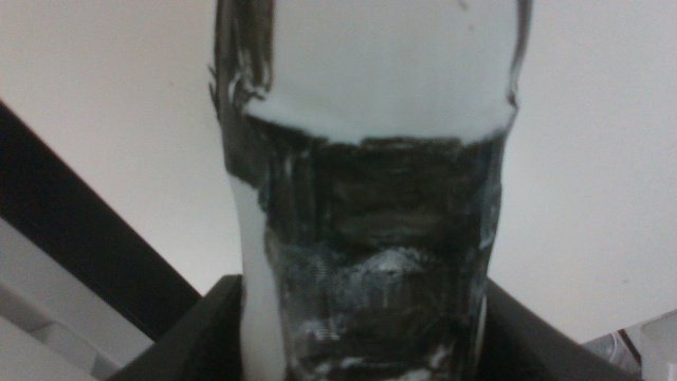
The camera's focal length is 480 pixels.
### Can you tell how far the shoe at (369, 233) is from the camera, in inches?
2.8 in.

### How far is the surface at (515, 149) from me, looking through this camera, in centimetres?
15.1 cm.

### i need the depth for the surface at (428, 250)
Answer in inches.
2.9 in.

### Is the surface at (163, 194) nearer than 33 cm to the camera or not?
Yes.

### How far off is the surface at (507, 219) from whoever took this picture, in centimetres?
16.8 cm.

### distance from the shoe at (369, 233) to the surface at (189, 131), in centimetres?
8.4 cm.

